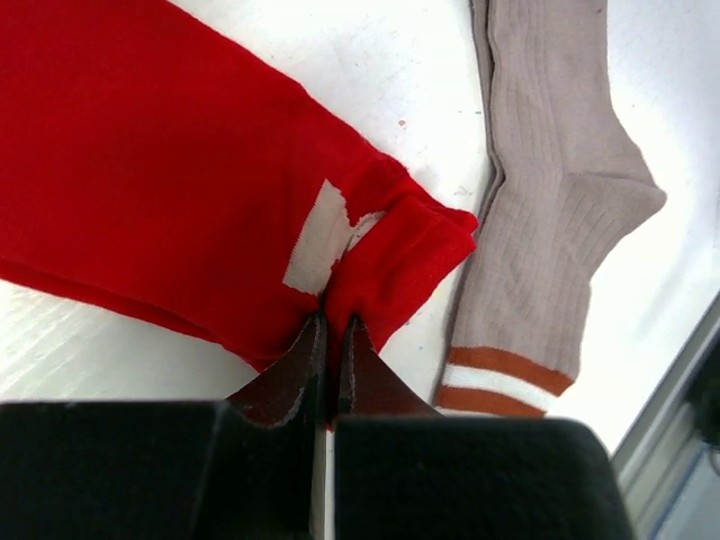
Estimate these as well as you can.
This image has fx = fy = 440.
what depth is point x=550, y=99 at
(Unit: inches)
7.8
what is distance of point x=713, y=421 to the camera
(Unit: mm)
300
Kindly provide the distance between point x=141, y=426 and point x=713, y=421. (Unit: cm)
38.4
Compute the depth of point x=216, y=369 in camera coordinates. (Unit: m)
0.144
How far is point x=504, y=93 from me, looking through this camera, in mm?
184
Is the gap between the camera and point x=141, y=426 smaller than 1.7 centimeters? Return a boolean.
False
